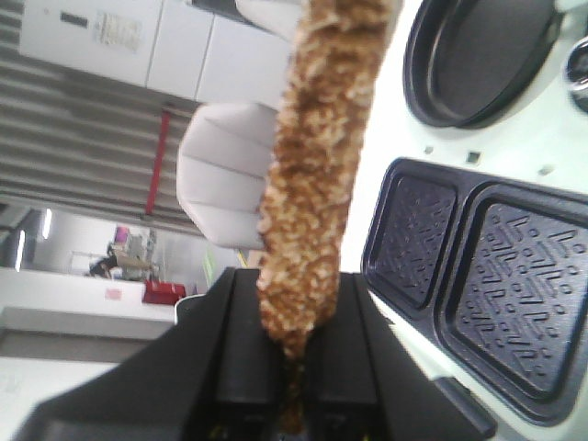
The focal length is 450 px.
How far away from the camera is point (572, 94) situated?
0.28m

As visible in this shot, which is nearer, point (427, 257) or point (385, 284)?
point (427, 257)

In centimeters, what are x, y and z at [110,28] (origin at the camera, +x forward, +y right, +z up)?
(283.0, -114.7, 107.2)

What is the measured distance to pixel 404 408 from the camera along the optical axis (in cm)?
7.0

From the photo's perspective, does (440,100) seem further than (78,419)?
Yes

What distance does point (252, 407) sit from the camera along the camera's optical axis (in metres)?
0.07

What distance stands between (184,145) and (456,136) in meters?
1.27

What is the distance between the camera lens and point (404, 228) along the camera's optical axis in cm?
42.5

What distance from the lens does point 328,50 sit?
72mm

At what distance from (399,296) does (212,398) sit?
0.36 m

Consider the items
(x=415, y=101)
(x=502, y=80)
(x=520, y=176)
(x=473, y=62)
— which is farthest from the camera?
(x=415, y=101)

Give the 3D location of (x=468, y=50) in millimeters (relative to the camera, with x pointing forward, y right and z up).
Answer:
(394, 151, 129)

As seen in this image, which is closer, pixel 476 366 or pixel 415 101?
pixel 476 366

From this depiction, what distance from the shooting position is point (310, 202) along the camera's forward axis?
0.08 m

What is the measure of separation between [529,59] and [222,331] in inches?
11.80

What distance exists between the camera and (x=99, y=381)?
69 mm

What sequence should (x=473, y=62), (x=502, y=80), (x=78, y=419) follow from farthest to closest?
(x=473, y=62) > (x=502, y=80) > (x=78, y=419)

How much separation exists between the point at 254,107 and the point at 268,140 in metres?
0.13

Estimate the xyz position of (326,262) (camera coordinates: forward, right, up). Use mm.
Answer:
(83, 6, -12)

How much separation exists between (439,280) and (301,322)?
30.6 centimetres

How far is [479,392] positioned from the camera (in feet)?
1.00

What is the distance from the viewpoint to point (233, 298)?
0.10 meters

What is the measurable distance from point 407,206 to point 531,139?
14.0cm
